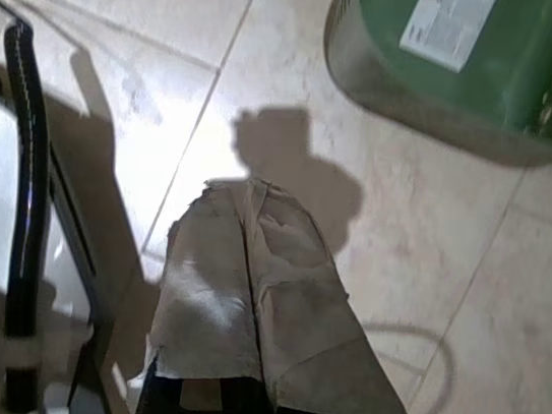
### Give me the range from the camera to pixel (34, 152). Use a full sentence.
Pixel (34, 152) has a depth from the camera of 43.4 cm.

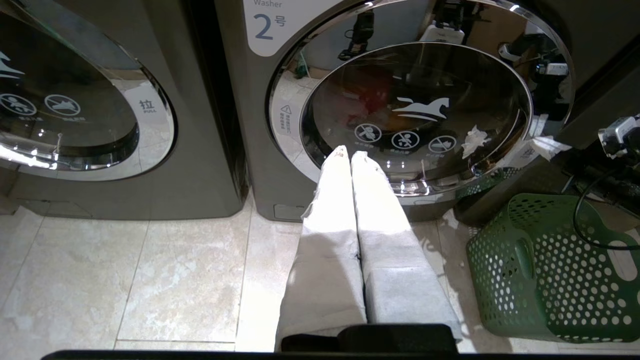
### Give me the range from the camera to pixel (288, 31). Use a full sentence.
Pixel (288, 31) has a depth from the camera of 50.0 cm.

